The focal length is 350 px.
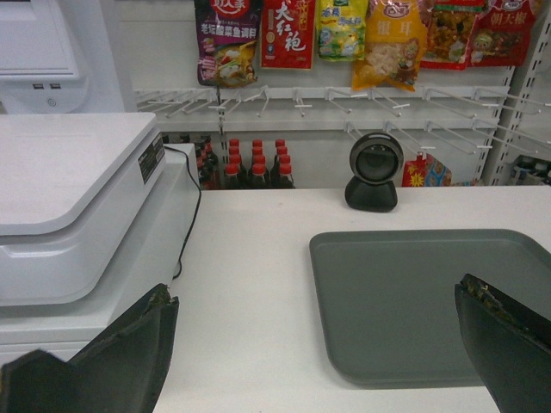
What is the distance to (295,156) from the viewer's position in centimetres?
113.0

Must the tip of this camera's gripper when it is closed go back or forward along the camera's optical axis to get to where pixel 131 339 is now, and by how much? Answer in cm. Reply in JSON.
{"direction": "back", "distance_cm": 2.3}

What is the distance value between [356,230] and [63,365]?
54.1 centimetres

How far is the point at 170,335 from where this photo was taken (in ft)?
0.332

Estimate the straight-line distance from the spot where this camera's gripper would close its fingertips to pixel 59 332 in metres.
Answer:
0.249

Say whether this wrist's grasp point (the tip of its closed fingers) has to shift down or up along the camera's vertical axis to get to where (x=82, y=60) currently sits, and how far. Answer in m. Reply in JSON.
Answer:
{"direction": "up", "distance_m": 0.231}

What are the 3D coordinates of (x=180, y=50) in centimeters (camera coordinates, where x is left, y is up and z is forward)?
(29.0, 44.4, 95.5)

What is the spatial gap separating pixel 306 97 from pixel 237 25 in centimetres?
27.2

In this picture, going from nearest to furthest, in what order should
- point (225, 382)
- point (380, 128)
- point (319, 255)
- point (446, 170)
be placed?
point (225, 382) → point (319, 255) → point (446, 170) → point (380, 128)

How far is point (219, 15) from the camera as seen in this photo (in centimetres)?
88.9

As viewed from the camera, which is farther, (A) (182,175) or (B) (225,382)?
(A) (182,175)

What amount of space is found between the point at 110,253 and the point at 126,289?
0.034m

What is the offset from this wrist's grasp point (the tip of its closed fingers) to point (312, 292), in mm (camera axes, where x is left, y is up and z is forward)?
(-26, -84, 353)

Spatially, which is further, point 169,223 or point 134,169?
point 169,223

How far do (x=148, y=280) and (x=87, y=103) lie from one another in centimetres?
32.2

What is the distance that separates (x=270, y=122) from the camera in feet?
3.498

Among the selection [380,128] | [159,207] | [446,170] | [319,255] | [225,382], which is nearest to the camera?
[225,382]

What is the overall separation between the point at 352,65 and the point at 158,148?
733 mm

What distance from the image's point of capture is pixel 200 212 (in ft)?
2.068

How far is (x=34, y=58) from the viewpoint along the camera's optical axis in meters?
0.461

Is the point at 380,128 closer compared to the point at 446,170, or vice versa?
the point at 446,170

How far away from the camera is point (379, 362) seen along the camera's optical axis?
0.358 metres

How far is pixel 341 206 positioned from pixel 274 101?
52.1 cm

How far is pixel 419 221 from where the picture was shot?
61.0 cm

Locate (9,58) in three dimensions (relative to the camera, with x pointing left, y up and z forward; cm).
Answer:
(36.6, 20.2, 45.9)

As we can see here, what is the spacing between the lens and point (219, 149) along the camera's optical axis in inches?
42.93

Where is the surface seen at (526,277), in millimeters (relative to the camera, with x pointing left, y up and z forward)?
(-330, -91, 477)
